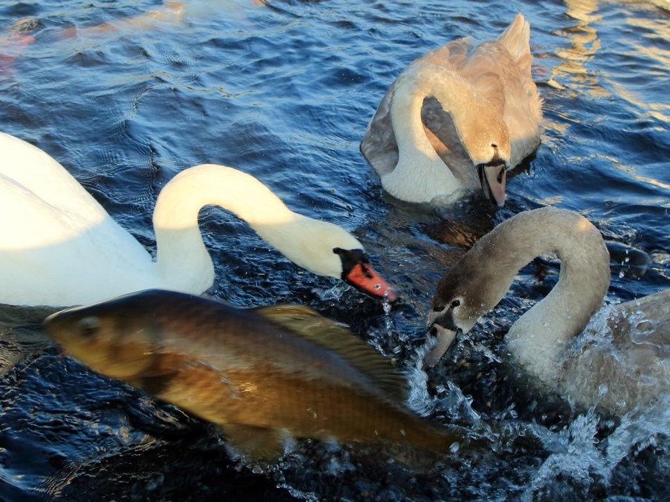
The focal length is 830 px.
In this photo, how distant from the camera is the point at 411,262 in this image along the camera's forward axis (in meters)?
5.93

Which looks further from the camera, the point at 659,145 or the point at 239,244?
the point at 659,145

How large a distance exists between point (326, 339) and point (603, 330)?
1.83 meters

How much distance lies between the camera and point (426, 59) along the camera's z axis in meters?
8.13

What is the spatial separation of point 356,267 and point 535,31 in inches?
289

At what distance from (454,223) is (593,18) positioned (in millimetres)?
5931

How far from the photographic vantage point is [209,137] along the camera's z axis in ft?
24.4

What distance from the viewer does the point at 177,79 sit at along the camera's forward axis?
8.44 meters

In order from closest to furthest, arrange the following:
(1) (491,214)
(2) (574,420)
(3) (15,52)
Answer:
(2) (574,420), (1) (491,214), (3) (15,52)

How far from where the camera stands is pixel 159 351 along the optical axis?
3411 millimetres

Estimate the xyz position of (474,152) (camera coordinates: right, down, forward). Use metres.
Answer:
(1.11, -0.79, 6.63)

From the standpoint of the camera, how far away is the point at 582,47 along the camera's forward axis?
10180 mm

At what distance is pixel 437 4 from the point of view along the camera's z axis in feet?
36.6

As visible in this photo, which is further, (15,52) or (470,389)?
(15,52)

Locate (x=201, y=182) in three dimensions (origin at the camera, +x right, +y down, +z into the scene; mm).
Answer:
(-764, -393, 4750)

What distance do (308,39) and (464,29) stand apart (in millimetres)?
2119

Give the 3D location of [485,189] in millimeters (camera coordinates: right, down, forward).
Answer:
(1202, -487, 6626)

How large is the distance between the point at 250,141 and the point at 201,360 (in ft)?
13.9

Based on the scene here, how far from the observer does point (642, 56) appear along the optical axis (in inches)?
392

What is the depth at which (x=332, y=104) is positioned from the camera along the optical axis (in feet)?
27.6

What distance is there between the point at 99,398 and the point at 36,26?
6189 mm

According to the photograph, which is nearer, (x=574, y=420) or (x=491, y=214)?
(x=574, y=420)

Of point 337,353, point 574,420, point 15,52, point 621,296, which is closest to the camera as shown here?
point 337,353
